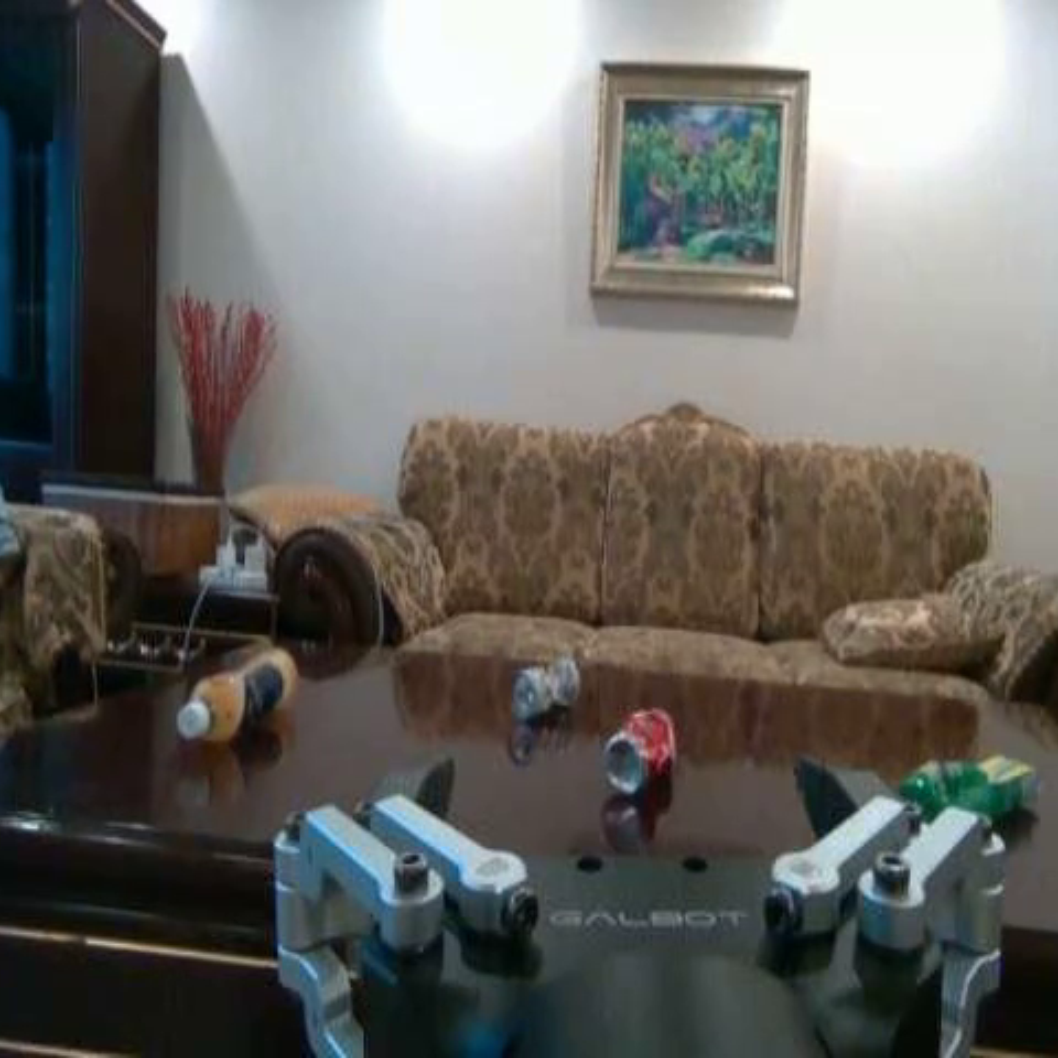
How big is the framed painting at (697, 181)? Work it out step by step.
Actual size ~ 78.5 cm
Endpoints: (595, 177), (802, 187)
Size in the image = sqrt((802 - 595)**2 + (187 - 177)**2) = 207 px
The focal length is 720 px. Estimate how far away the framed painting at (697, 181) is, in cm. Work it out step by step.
Distance = focal length * actual size / size in the image = 720 * 78.5 / 207 = 273.0 cm
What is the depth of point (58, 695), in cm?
141.5
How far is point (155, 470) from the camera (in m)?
2.943
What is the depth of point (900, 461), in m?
2.431
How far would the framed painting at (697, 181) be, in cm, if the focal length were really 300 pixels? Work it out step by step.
Distance = focal length * actual size / size in the image = 300 * 78.5 / 207 = 113.8 cm
